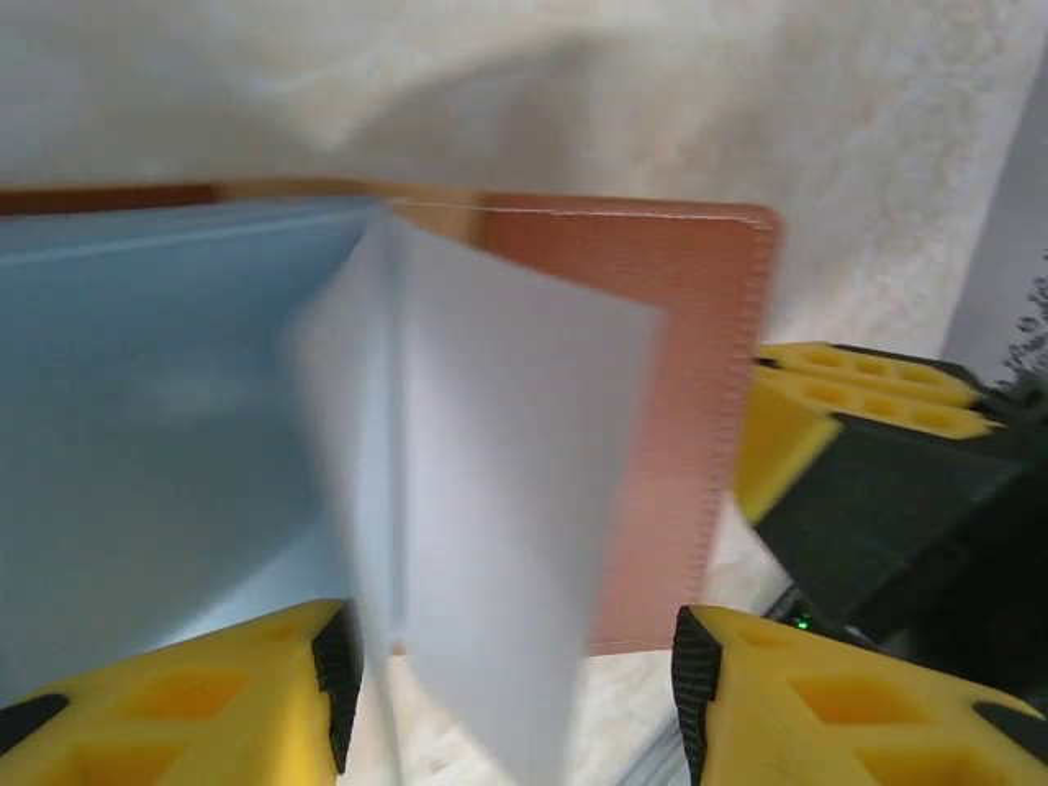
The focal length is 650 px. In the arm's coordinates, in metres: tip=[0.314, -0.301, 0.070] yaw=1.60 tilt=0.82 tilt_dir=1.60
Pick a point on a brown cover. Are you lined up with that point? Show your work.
Brown cover: at (693, 261)
Where the gripper would land, going straight down: (326, 494)
Offset right in the image ≈ 0.056 m
Offset up in the image ≈ 0.043 m
Image right, in the arm's axes = (cos(yaw), sin(yaw)) = (cos(1.60), sin(1.60)) = (-0.029, 1.000)
Image up, in the arm's axes = (-sin(yaw), cos(yaw)) = (-1.000, -0.029)
Move = offset right · image right + offset up · image up = 0.056 · (-0.029, 1.000) + 0.043 · (-1.000, -0.029) = (-0.045, 0.055) m
Goal = tip + move = (0.314, -0.301) + (-0.045, 0.055) = (0.269, -0.246) m
Length of the move = √((-0.045)² + 0.055²) = 0.071 m
Lined up (within 0.02 m)? 0.071 ≥ 0.02, so no
